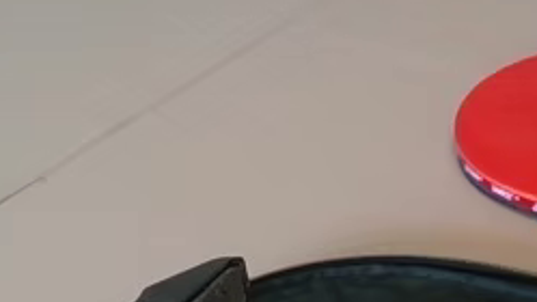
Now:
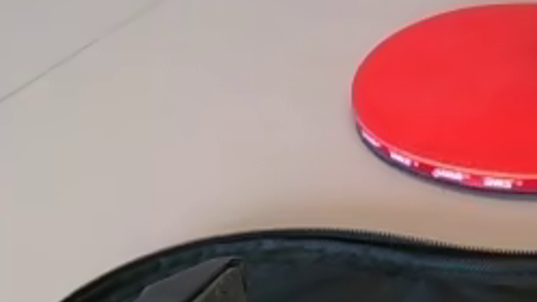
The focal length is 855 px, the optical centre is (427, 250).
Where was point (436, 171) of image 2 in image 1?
[536, 206]
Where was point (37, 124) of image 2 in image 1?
[159, 149]
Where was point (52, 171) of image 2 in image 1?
[174, 194]
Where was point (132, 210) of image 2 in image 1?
[248, 233]
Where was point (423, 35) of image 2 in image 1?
[522, 75]
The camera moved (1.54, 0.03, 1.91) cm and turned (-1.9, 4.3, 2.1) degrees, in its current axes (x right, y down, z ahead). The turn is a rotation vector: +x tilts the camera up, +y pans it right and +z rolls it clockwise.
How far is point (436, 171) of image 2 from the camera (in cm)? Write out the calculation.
Match in image 1: (536, 206)
Lens distortion: small
Without the rotation = (536, 206) rotated by (1.9, -4.3, -2.1) degrees = (469, 175)
Shift in x = 469 - 436 = 33 px
Pixels from centre = 469 - 427 = 42 px
Depth = (focal length * move right - pixels from centre * move ahead) / shift = (855 * 1.54 - 42 * 1.91) / 33 = (1316.7 - 80.22) / 33 = 1236.48 / 33 = 37.5 cm
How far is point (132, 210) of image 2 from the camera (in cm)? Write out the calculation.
Match in image 1: (248, 233)
Lens distortion: small
Without the rotation = (248, 233) rotated by (1.9, -4.3, -2.1) degrees = (179, 212)
Shift in x = 179 - 132 = 47 px
Pixels from centre = 179 - 427 = -248 px
Depth = (focal length * move right - pixels from centre * move ahead) / shift = (855 * 1.54 - (-248) * 1.91) / 47 = (1316.7 - (-473.68)) / 47 = 1790.38 / 47 = 38.1 cm
